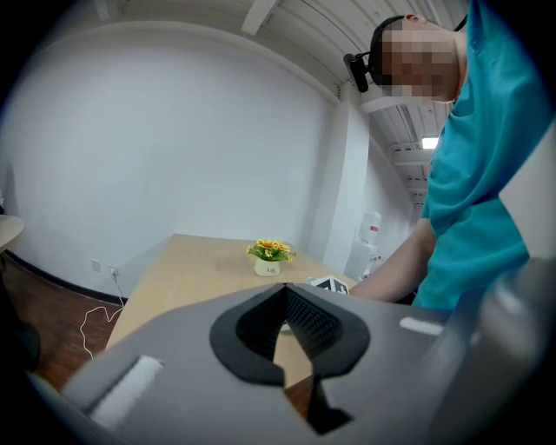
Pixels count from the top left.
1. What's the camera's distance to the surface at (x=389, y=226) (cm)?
293.3
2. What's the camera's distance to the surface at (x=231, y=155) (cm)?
92.2
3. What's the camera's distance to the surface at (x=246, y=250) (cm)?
85.6
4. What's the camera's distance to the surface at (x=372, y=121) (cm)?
167.4
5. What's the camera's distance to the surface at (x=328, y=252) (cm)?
131.9
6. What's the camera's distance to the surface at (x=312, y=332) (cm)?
6.7
